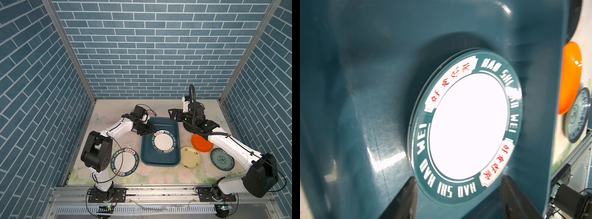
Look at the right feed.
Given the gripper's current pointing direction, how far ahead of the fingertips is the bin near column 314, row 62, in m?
0.050 m.
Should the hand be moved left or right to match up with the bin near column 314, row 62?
Left.
